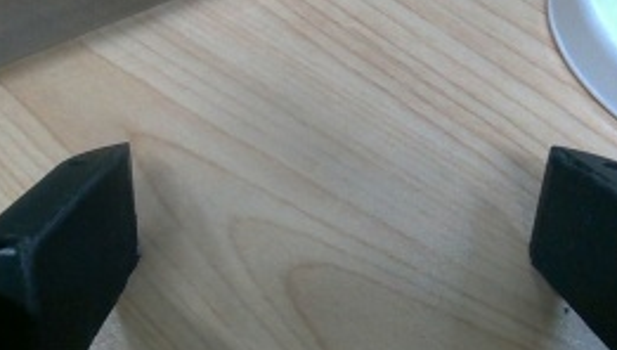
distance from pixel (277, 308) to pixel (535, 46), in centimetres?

8.8 centimeters

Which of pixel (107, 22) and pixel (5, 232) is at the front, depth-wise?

pixel (5, 232)

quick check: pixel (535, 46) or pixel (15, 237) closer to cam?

pixel (15, 237)

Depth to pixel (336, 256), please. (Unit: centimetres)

10.2 centimeters

